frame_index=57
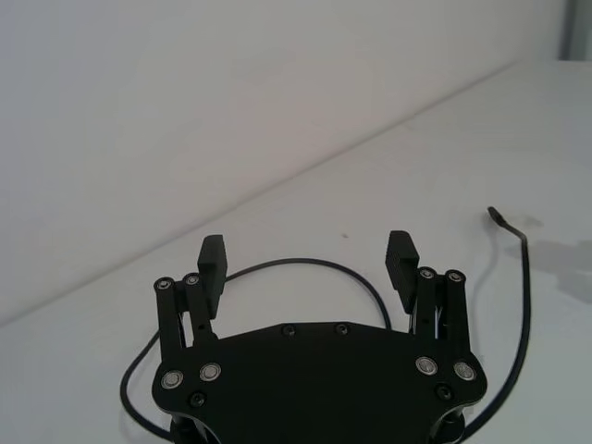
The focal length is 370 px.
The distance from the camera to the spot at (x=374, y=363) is 10.7 centimetres.
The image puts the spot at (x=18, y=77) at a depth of 33.1 centimetres.
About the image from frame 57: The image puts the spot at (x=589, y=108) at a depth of 54.7 centimetres.
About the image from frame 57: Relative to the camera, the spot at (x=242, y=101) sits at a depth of 46.5 centimetres.
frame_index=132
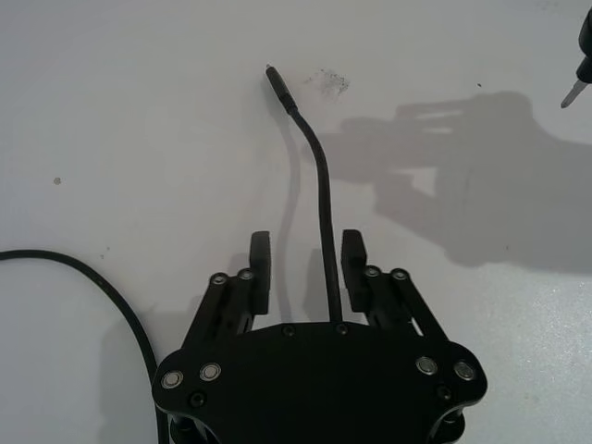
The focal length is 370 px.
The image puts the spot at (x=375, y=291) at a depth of 14.1 centimetres.
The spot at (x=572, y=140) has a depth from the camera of 22.0 centimetres.
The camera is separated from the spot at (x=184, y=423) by 9.9 centimetres.
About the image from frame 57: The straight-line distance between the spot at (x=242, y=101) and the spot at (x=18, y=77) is 23.1 centimetres.
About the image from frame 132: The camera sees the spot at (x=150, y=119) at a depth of 23.0 centimetres.
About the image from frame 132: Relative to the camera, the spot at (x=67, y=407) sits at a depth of 18.2 centimetres.
